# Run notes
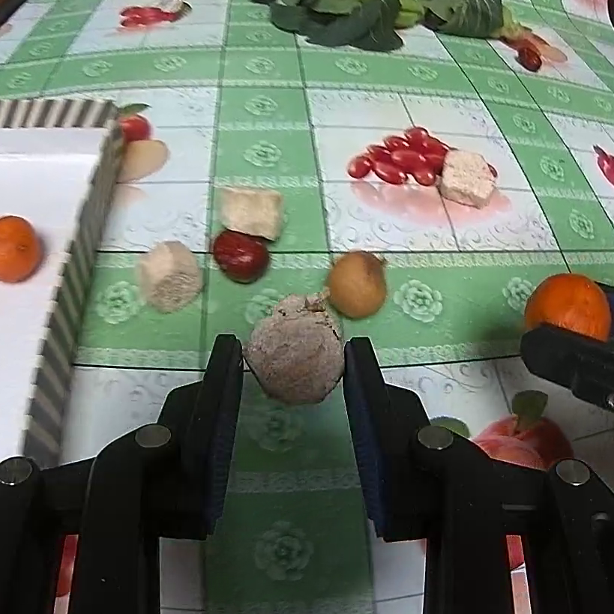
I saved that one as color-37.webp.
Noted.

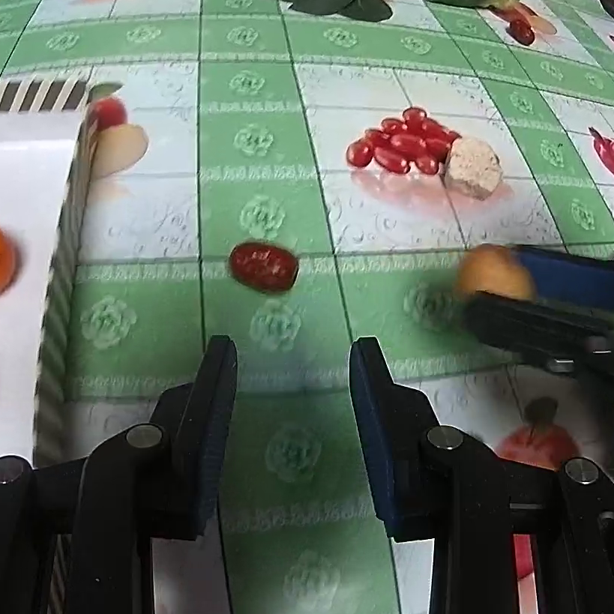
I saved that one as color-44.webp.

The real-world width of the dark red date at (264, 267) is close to 2.0 centimeters.
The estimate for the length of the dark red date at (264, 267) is 2.9 centimeters.
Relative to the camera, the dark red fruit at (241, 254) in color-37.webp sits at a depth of 20.1 centimeters.
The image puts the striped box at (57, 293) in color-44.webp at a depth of 15.0 centimeters.
